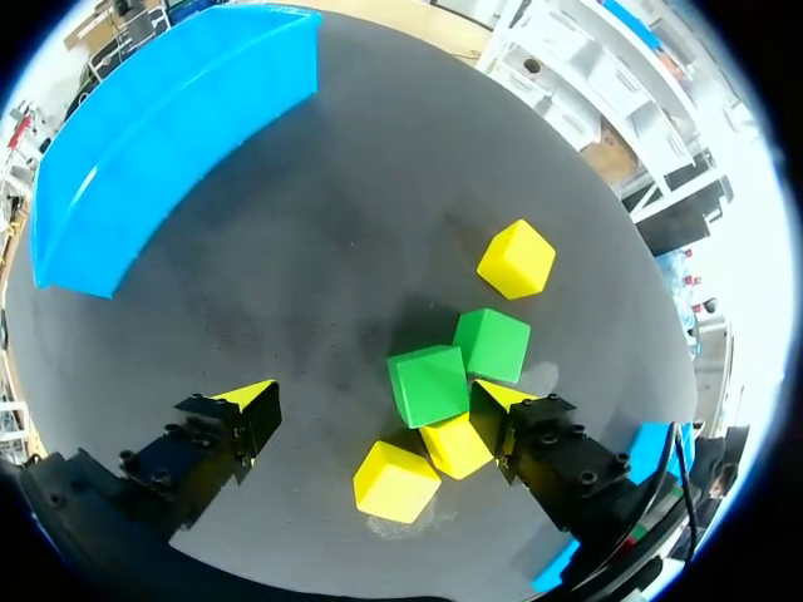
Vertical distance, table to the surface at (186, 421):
2.4 inches
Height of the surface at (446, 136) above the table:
0.0 inches
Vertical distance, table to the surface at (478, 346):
1.1 inches
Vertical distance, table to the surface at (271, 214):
0.0 inches
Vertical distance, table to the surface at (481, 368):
1.1 inches
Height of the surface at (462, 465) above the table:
1.2 inches
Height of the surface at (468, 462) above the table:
1.2 inches
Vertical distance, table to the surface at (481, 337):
1.1 inches
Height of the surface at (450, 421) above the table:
1.1 inches
